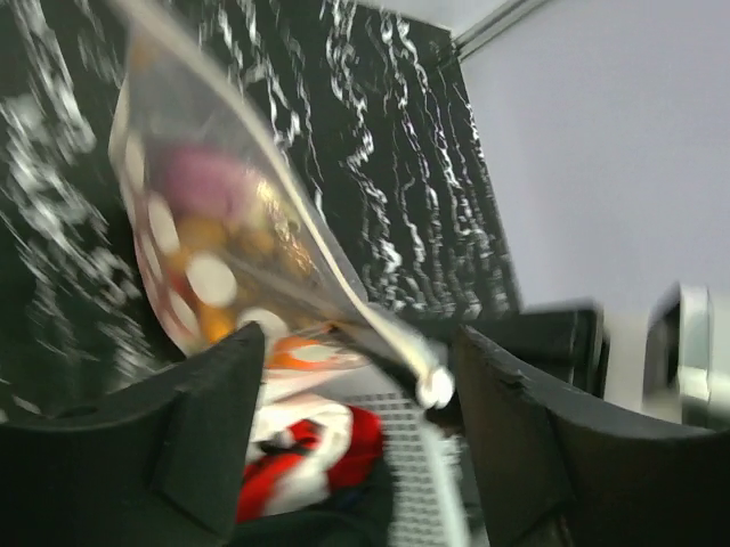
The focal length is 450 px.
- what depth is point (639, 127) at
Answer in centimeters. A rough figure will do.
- 60 centimeters, roughly.
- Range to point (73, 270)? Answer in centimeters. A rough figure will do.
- Around 35 centimeters.
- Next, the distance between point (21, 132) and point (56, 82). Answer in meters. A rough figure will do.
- About 0.05 meters, straight-line.
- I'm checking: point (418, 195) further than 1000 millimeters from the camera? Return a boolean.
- false
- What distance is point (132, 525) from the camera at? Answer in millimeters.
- It's about 70 millimeters away.
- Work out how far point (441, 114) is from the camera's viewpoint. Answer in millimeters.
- Looks like 681 millimeters.
